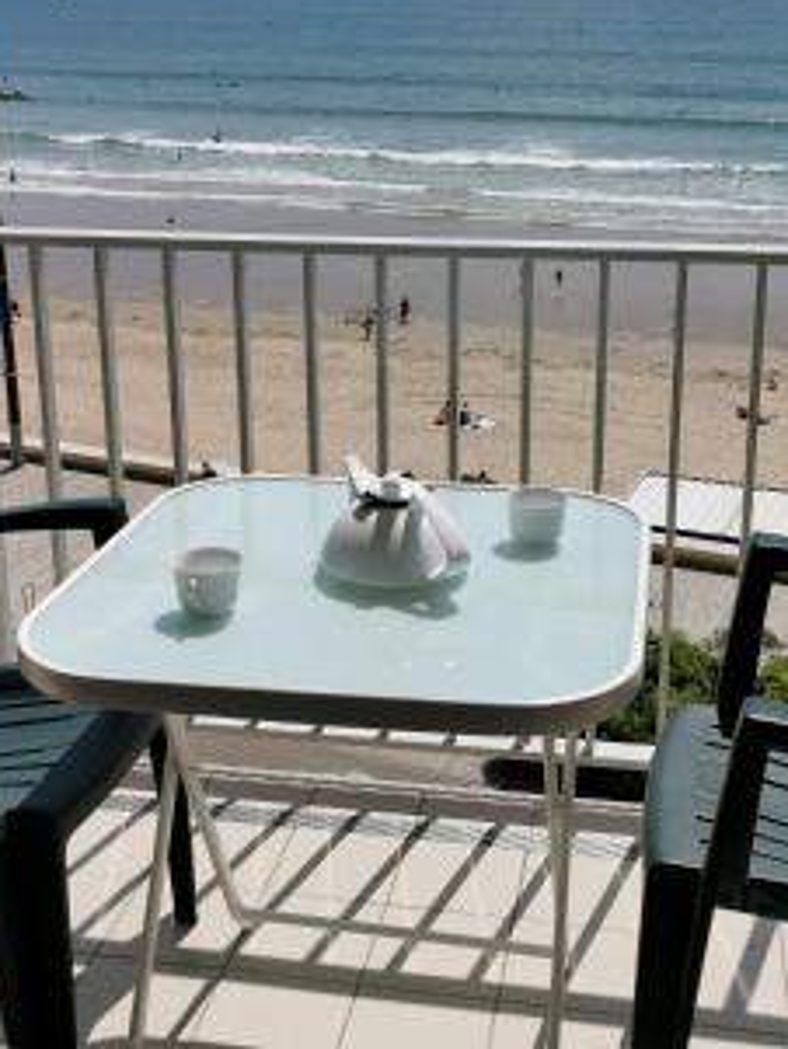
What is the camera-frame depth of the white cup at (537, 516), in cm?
203.5
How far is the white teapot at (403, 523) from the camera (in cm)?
189.6
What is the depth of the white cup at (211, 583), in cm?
178.1
